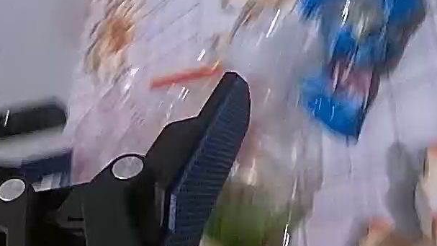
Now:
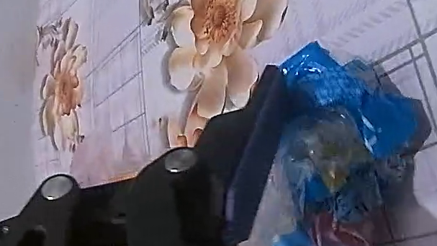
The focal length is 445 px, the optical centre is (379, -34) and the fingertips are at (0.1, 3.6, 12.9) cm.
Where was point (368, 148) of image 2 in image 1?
[386, 13]
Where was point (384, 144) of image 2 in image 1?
[395, 12]
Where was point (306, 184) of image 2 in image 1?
[338, 36]
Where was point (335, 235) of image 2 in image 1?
[347, 77]
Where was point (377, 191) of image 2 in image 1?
[384, 49]
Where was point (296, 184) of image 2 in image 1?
[330, 36]
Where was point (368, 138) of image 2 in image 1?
[387, 5]
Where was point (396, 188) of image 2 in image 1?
[396, 51]
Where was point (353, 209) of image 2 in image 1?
[366, 58]
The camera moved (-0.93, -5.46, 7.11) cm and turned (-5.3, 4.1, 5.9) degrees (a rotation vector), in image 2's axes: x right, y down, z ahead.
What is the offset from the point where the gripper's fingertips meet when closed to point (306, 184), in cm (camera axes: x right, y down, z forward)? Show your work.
In image 1: (338, 36)
Lens distortion: too large to triangulate
Depth ≈ 12.1 cm
Right of the camera ≈ -2.2 cm
Down from the camera ≈ 6.5 cm
Offset = (right, down, depth) − fingertips = (-2.2, 6.5, 12.1) − (0.1, 3.6, 12.9) = (-2.3, 2.9, -0.8) cm
Between the fingers? no
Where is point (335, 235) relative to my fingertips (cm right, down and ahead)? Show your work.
In image 1: (347, 77)
Lens distortion: too large to triangulate
Depth ≈ 12.3 cm
Right of the camera ≈ -1.4 cm
Down from the camera ≈ 8.6 cm
Offset = (right, down, depth) − fingertips = (-1.4, 8.6, 12.3) − (0.1, 3.6, 12.9) = (-1.5, 5.0, -0.6) cm
Between the fingers? no
